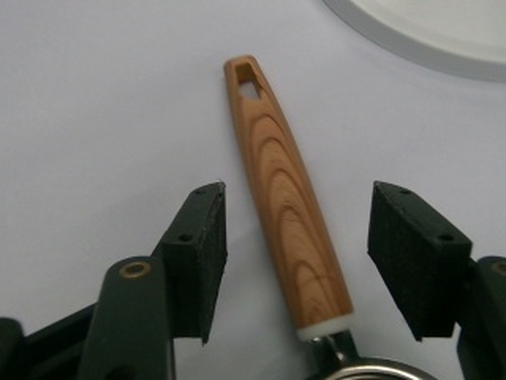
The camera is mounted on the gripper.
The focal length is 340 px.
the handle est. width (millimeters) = 21
